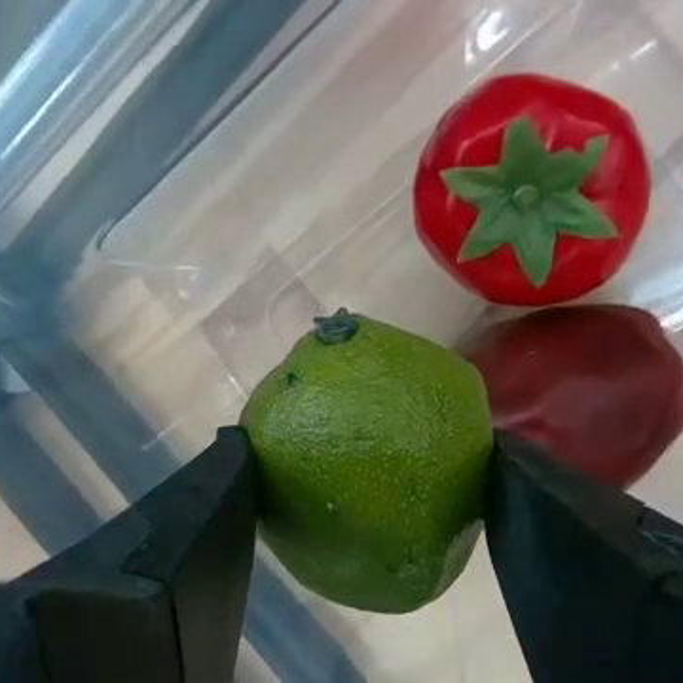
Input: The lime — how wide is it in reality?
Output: 0.040 meters
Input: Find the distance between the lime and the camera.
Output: 0.088 meters
